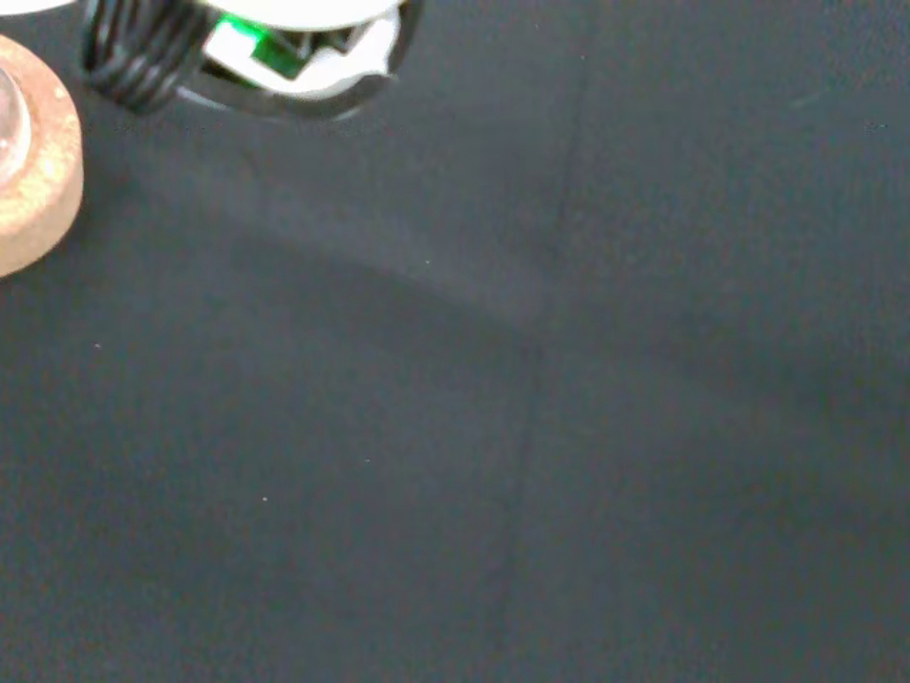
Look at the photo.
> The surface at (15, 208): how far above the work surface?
It's 3.3 centimeters up.
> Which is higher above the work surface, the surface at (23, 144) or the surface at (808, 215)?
The surface at (23, 144) is higher.
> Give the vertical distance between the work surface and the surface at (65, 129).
It's 3.5 centimeters up.
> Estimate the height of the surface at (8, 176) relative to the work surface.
It's 3.7 centimeters up.
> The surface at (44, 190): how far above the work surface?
It's 3.3 centimeters up.
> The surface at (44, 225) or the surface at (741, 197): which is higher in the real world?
The surface at (44, 225) is higher.
